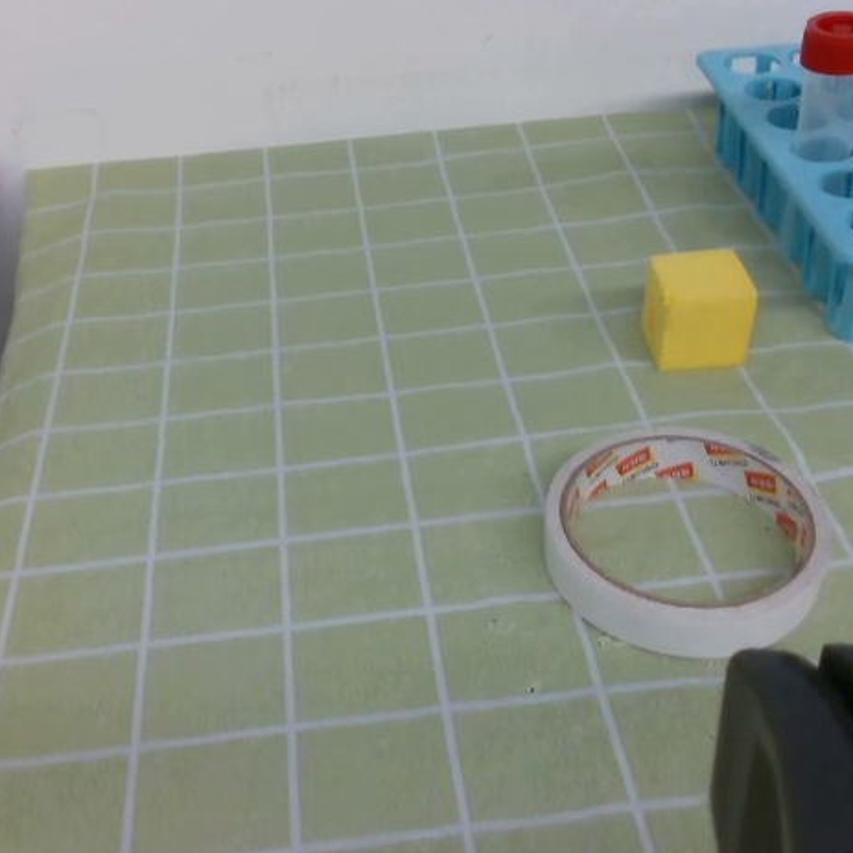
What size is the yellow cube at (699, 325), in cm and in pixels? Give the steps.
Physical span ~ 5.0 cm
Edges: (695, 253), (702, 367)
Span in the image = sqrt((702 - 695)**2 + (367 - 253)**2) = 114 px
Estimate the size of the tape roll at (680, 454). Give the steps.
Physical span ~ 9.6 cm
Edges: (546, 543), (831, 543)
Span in the image = 831 - 546 = 285 px
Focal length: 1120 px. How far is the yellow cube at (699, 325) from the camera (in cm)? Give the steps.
Distance = focal length * physical span / span in the image = 1120 * 5.0 / 114 = 49.1 cm
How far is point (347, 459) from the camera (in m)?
0.469
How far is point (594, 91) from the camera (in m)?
0.698
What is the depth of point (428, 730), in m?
0.361
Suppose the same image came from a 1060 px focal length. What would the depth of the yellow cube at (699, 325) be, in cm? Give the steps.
Distance = focal length * physical span / span in the image = 1060 * 5.0 / 114 = 46.5 cm
